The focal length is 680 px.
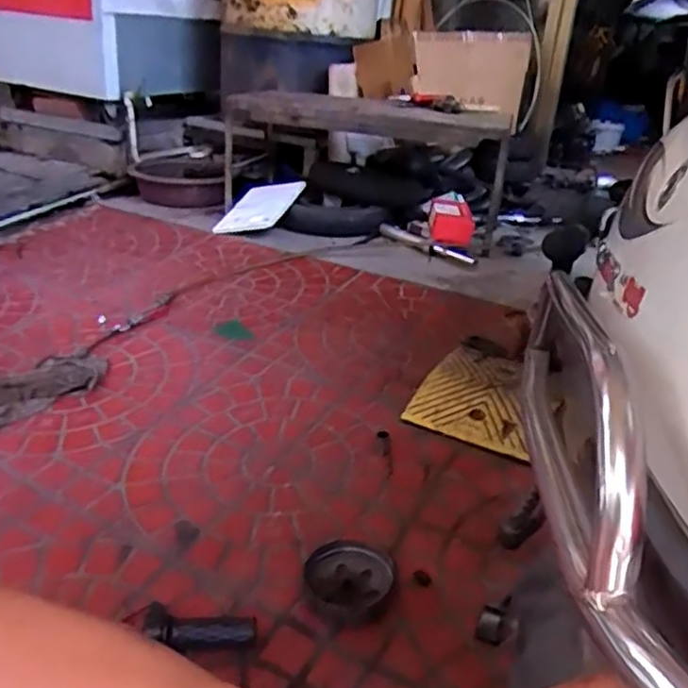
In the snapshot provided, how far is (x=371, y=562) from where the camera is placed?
926 mm

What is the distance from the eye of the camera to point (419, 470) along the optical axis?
3.685ft

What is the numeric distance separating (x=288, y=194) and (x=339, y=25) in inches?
29.90

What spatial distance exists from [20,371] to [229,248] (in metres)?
0.72

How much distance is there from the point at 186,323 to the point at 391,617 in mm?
876

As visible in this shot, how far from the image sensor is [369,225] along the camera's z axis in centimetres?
207.4

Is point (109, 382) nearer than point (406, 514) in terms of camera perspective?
No

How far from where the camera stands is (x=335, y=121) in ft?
6.46

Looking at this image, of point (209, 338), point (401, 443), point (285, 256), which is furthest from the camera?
point (285, 256)

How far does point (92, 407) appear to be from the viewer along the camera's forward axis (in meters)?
1.25

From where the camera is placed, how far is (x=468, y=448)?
1.17 meters

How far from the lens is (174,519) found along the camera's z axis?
101.6 cm

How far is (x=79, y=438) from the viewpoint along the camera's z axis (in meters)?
1.18

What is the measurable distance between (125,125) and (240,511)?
1701mm

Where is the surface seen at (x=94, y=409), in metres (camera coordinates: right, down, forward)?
(-0.457, 0.120, 1.246)

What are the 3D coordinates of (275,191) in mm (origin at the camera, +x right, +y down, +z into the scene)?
(-219, -486, 2149)

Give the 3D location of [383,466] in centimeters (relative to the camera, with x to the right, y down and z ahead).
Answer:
(6.6, 20.4, 112.8)

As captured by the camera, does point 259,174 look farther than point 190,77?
No

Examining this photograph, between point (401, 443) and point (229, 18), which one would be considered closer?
point (401, 443)

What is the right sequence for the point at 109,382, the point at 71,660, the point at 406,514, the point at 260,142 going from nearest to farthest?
the point at 71,660
the point at 406,514
the point at 109,382
the point at 260,142

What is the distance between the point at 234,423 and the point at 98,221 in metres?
1.10

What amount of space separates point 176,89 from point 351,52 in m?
0.73

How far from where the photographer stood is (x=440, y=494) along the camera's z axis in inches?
41.97
